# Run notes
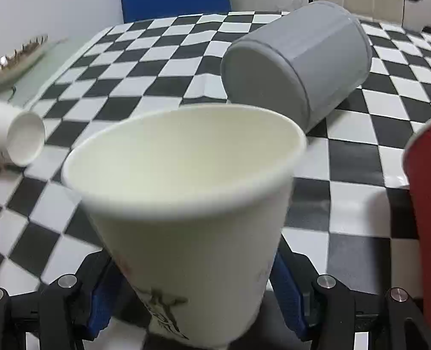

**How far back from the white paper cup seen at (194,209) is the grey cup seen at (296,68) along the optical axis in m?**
0.084m.

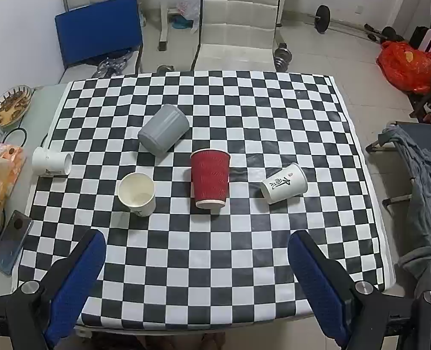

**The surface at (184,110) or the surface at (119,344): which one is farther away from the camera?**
The surface at (119,344).

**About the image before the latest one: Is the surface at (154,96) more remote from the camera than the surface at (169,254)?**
Yes.

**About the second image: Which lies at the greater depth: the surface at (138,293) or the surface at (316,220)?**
The surface at (316,220).

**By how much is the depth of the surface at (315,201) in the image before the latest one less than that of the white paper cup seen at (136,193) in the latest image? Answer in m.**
0.344m.

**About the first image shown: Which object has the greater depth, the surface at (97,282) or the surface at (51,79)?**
The surface at (51,79).

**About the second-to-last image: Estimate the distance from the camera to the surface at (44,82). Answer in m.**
0.339m.

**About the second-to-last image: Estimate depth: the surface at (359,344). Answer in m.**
0.104m.

